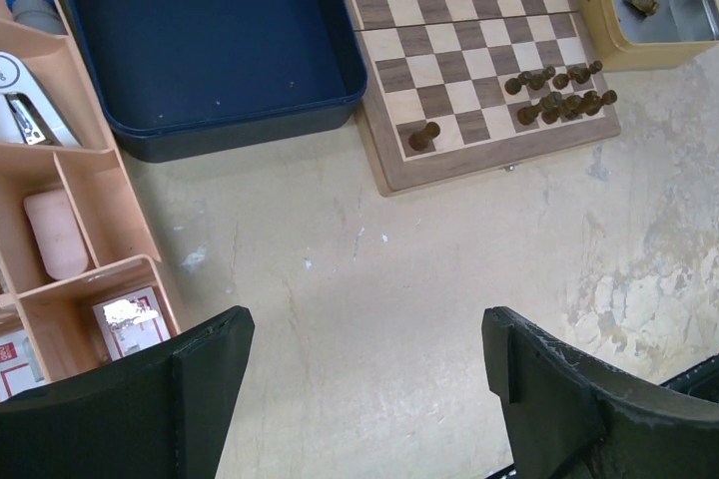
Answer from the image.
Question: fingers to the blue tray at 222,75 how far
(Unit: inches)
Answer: 11.4

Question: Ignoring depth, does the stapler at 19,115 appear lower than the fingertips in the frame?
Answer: no

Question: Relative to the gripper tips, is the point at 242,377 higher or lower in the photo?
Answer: lower

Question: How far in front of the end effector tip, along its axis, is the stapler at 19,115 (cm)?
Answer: 14.6

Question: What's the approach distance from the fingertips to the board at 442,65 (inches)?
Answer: 12.2

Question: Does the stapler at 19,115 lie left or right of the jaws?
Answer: left

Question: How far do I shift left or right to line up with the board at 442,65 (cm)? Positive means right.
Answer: 5.3

